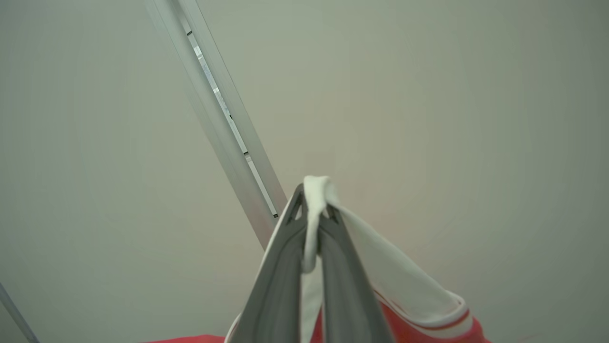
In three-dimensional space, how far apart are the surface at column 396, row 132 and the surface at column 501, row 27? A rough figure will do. 188 millimeters
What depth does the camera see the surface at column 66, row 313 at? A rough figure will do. 499 millimeters
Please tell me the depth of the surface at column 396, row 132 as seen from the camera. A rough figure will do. 335 millimeters
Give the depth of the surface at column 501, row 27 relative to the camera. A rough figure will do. 295 millimeters
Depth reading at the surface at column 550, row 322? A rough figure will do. 332 millimeters
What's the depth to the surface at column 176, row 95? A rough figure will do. 376 millimeters
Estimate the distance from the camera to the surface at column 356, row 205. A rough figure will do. 367 millimeters
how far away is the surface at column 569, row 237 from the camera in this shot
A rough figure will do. 301 millimeters
